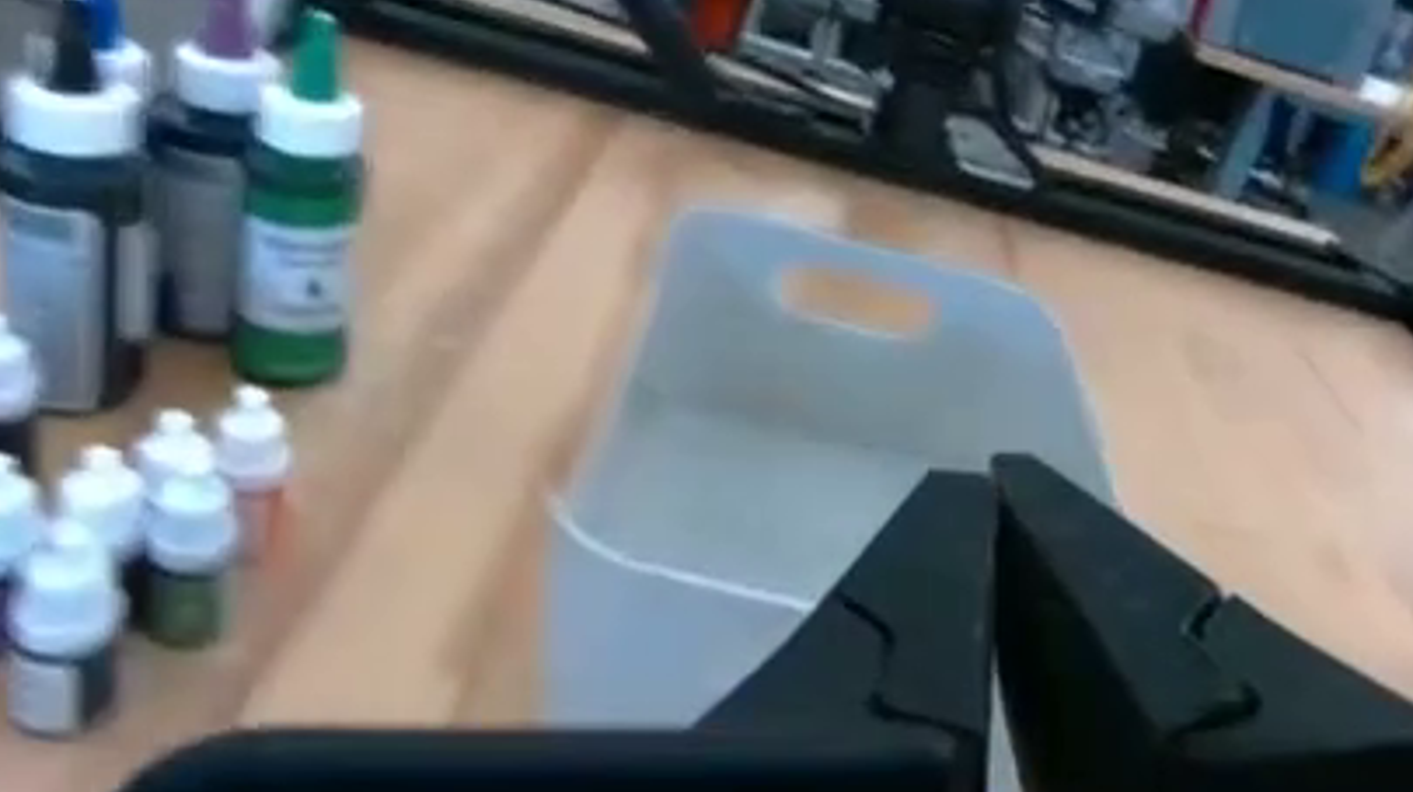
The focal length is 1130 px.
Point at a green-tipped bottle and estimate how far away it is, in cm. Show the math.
Location: (301, 162)
Edge pixels: (287, 386), (316, 10)
Apparent size = sqrt((316 - 287)**2 + (386 - 10)**2) = 377 px
Actual size ~ 12.0 cm
Depth = focal length * actual size / apparent size = 1130 * 12.0 / 377 = 36.0 cm
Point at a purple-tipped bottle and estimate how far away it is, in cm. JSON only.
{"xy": [225, 68], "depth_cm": 34.0}
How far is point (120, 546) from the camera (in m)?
0.253
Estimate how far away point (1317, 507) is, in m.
0.501
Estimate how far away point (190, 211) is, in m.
0.350
